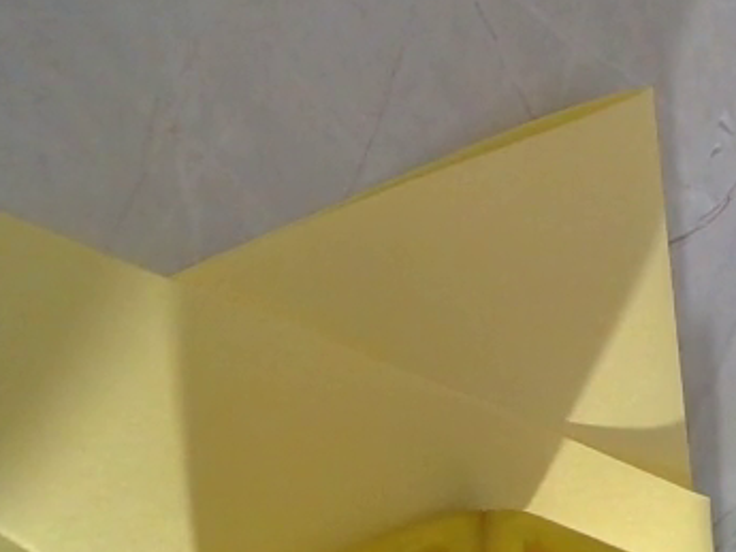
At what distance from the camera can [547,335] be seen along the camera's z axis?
0.307 feet

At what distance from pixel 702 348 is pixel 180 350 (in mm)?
76

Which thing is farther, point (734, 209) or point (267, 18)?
point (734, 209)

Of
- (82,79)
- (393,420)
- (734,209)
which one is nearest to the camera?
(82,79)

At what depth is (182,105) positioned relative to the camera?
68mm

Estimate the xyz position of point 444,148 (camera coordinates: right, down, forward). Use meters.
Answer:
(0.008, -0.013, 0.083)

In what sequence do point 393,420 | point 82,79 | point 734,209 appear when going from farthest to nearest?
1. point 734,209
2. point 393,420
3. point 82,79

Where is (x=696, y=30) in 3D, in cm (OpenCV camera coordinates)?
(4.2, -3.1, 10.1)

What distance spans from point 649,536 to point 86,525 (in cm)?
7.5

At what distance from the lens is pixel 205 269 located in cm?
7.1

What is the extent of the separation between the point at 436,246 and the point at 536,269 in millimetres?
14

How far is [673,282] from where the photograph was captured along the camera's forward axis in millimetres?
108

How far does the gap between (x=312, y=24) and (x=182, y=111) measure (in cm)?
1.4

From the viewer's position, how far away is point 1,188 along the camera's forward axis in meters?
0.062

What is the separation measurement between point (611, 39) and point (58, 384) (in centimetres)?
6.7

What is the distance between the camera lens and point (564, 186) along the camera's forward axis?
3.58 inches

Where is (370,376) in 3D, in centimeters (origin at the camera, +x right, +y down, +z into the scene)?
(0.0, 1.0, 8.1)

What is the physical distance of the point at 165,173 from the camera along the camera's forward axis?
68 millimetres

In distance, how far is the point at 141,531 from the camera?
2.83 inches

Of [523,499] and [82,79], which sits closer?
[82,79]

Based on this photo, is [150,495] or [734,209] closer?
[150,495]

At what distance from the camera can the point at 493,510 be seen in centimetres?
9.1
